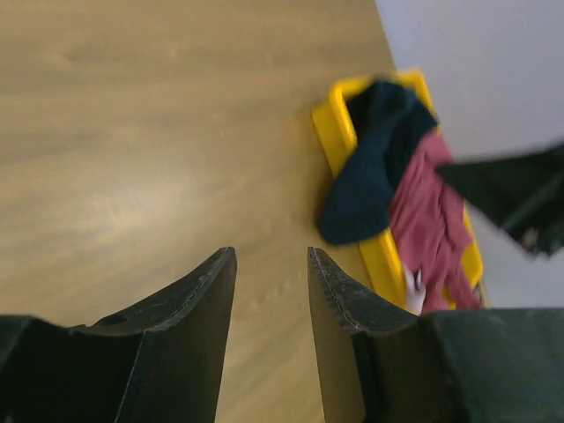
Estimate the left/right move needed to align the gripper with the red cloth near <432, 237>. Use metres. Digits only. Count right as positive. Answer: 0.217
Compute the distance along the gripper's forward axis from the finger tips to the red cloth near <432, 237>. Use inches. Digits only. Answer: 8.0
